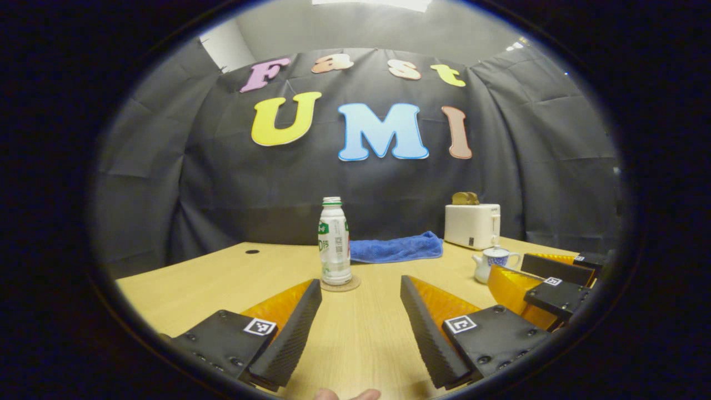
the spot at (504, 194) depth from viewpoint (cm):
71.5
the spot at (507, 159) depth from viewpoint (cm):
70.8
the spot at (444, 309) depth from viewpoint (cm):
8.3
